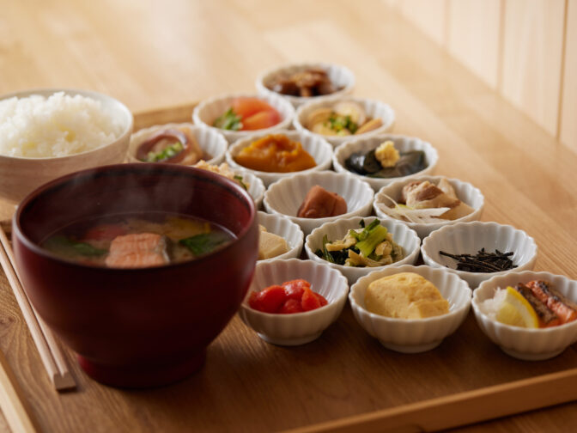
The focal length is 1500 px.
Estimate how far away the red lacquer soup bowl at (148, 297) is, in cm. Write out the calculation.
Opposite edges: (15, 258), (257, 258)
Actual span ~ 13.0 cm
Span in the image = 257 - 15 = 242 px
Distance from the camera = focal length * actual span / span in the image = 1500 * 13.0 / 242 = 80.6 cm
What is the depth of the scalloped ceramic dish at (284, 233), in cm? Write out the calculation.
Opposite edges: (271, 213), (271, 260)
Actual span ~ 3.0 cm
Span in the image = 260 - 213 = 47 px
Distance from the camera = focal length * actual span / span in the image = 1500 * 3.0 / 47 = 95.7 cm
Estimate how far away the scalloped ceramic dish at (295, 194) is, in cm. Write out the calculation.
Opposite edges: (266, 211), (365, 181)
Actual span ~ 7.0 cm
Span in the image = sqrt((365 - 266)**2 + (211 - 181)**2) = 103 px
Distance from the camera = focal length * actual span / span in the image = 1500 * 7.0 / 103 = 101.9 cm
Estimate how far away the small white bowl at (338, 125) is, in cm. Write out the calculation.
Opposite edges: (295, 126), (394, 115)
Actual span ~ 7.5 cm
Span in the image = sqrt((394 - 295)**2 + (126 - 115)**2) = 100 px
Distance from the camera = focal length * actual span / span in the image = 1500 * 7.5 / 100 = 112.5 cm
